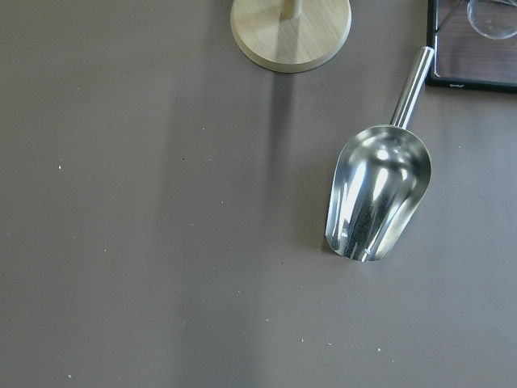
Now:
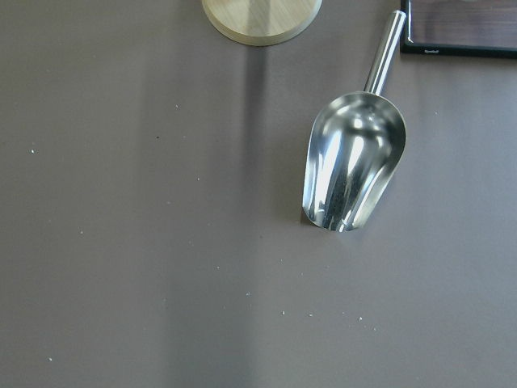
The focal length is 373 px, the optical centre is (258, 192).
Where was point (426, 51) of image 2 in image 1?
[451, 85]
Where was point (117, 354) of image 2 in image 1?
[135, 374]
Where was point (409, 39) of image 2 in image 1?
[435, 73]
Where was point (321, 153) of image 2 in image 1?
[346, 183]
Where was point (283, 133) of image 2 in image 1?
[307, 160]
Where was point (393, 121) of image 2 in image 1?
[419, 155]
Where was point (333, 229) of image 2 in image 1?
[354, 258]
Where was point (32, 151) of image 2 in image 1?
[59, 167]
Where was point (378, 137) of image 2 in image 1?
[402, 170]
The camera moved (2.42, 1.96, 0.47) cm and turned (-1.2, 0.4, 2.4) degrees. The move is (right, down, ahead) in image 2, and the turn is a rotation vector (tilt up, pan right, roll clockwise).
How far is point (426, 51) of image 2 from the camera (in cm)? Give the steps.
Match in image 1: (451, 85)
Lens distortion: small
Without the rotation = (451, 85) rotated by (1.2, -0.4, -2.4) degrees = (444, 69)
Disparity in x = 444 - 426 = 18 px
Pixels from centre = 444 - 258 = 186 px
Depth = (focal length * move right - pixels from centre * move ahead) / disparity = (373 * 2.42 - 186 * 0.47) / 18 = (902.66 - 87.42) / 18 = 815.24 / 18 = 45.3 cm
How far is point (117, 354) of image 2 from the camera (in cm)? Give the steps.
Match in image 1: (135, 374)
Lens distortion: small
Without the rotation = (135, 374) rotated by (1.2, -0.4, -2.4) degrees = (141, 370)
Disparity in x = 141 - 117 = 24 px
Pixels from centre = 141 - 258 = -117 px
Depth = (focal length * move right - pixels from centre * move ahead) / disparity = (373 * 2.42 - (-117) * 0.47) / 24 = (902.66 - (-54.99)) / 24 = 957.65 / 24 = 39.9 cm
